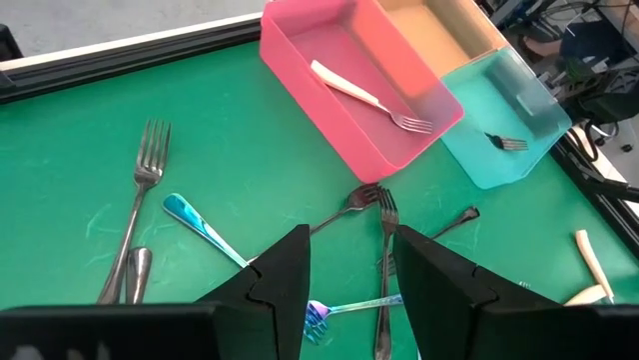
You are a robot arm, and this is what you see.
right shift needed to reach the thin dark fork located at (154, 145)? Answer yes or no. no
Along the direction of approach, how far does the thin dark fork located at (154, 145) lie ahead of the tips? 8.7 in or so.
